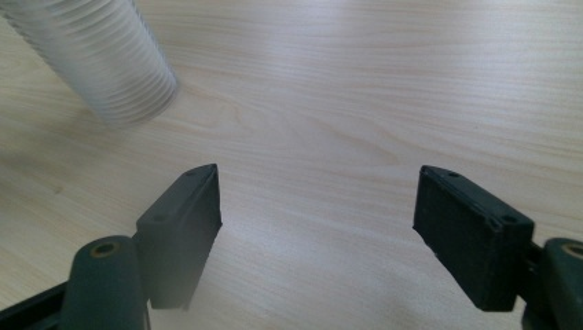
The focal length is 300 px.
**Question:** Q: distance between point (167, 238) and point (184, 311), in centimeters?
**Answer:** 9.2

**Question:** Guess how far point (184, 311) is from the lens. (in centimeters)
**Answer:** 14.0

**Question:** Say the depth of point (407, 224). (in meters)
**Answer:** 0.148

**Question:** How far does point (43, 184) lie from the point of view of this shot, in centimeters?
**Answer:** 20.6

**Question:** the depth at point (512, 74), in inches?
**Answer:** 7.7

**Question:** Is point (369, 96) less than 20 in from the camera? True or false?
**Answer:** true

